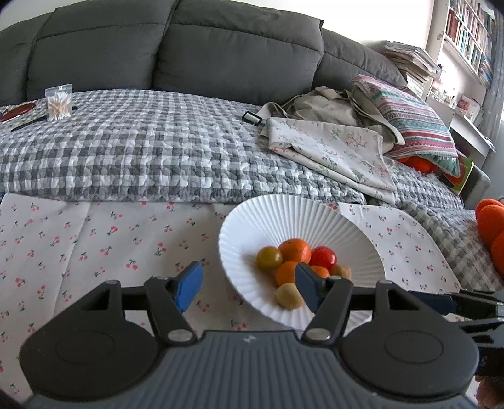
Please determine how far apart the cloth @ (x=345, y=154) and the yellow-green tomato @ (x=268, y=259) are. Round it.
Answer:
39cm
Quick check: width of the yellow-green tomato @ (x=268, y=259)? Round it.
Answer:
3cm
Depth to the yellow-green tomato @ (x=268, y=259), please. Round it.
Answer:
25cm
In the actual world, the striped pillow @ (x=427, y=138) is how far from the red tomato @ (x=323, y=256)? Round it.
Answer:
58cm
